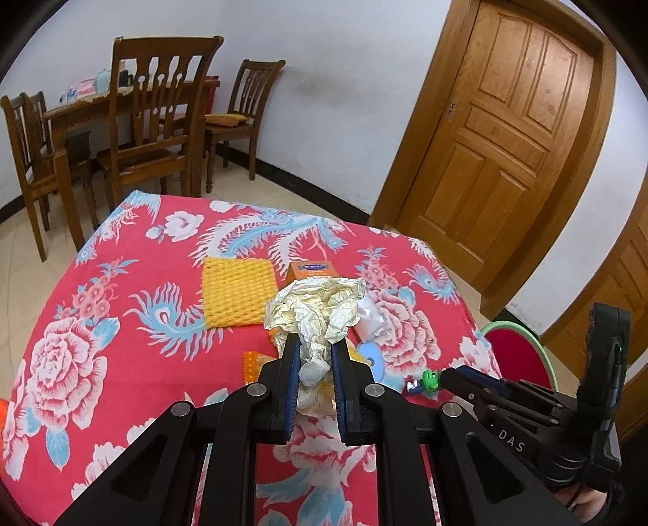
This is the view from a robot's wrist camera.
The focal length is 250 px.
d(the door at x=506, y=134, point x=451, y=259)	0.900 meters.
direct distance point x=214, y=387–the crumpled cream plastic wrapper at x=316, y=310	0.120 meters.
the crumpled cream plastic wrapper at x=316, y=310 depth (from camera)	0.126 meters.
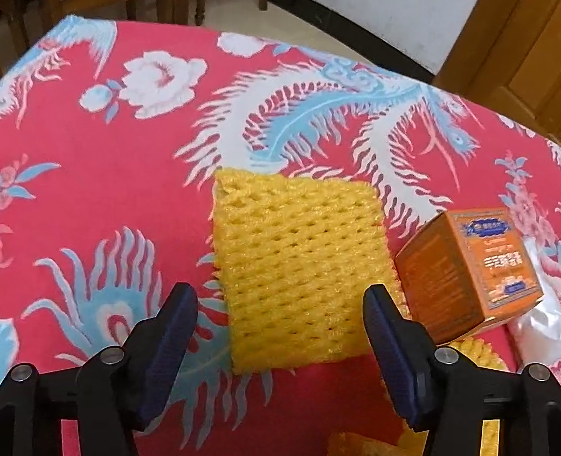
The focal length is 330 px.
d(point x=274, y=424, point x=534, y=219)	0.228 meters.
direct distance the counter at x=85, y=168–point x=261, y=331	0.120 meters.
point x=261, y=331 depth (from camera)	0.115 meters.
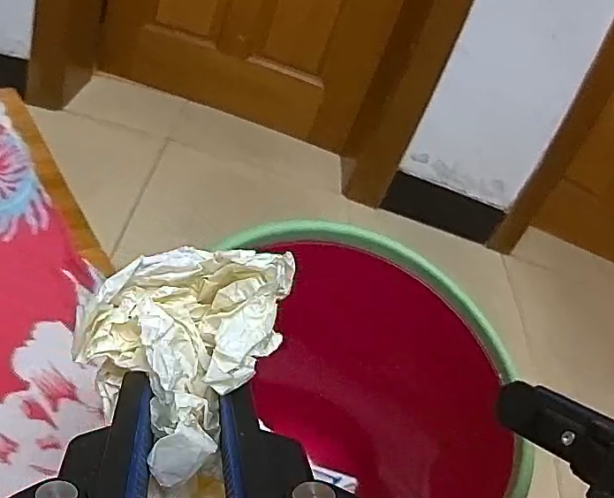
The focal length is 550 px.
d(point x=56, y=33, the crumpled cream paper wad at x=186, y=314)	1.306 meters.
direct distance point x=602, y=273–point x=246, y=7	1.445 meters.
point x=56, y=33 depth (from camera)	1.162 meters.
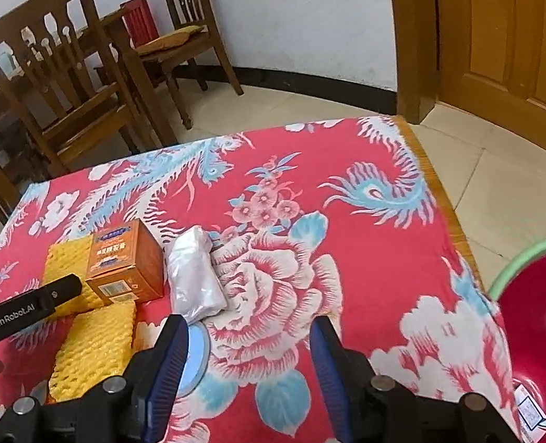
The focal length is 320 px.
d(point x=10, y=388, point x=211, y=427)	0.202 meters.
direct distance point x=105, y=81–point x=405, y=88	1.153 meters.
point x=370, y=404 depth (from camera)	0.071 meters.
